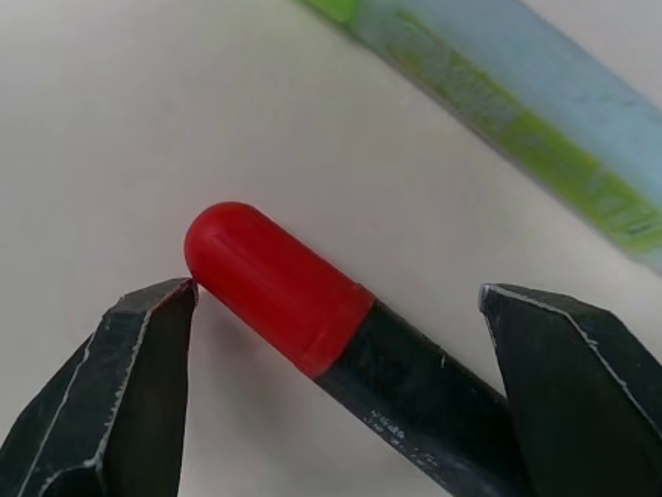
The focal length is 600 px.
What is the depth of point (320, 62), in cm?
12.9
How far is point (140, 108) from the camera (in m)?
0.123
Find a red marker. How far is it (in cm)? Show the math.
Location: (338, 335)
Endpoints: (360, 417), (425, 337)
Size in pixels = √((425 - 360)² + (417 - 337)²) = 103 px
True size ≈ 1.7 cm
Distance from the camera = focal length · true size / size in pixels = 600 · 1.7 / 103 = 9.9 cm
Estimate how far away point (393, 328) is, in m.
0.102
